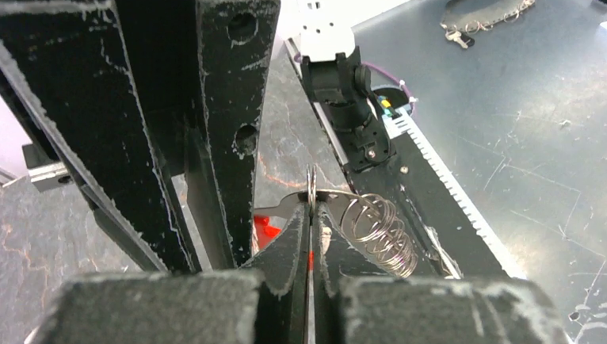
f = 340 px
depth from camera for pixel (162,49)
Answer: 9.3 cm
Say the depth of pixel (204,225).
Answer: 13.8 cm
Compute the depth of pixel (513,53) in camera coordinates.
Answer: 53.9 cm
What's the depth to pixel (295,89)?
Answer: 65.9 cm
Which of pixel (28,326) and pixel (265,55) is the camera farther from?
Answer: pixel (28,326)
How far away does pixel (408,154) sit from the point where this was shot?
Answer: 49.7 cm
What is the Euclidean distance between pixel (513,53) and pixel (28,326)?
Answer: 87.6 cm
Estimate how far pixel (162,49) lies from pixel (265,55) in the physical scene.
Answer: 2.8 cm
